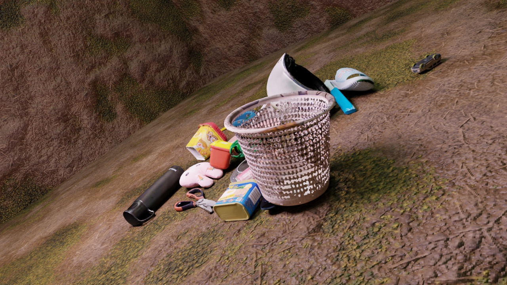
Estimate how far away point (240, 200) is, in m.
0.829
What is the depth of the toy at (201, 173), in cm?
117.0
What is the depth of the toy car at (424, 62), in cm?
108.3
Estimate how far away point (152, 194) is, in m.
1.155
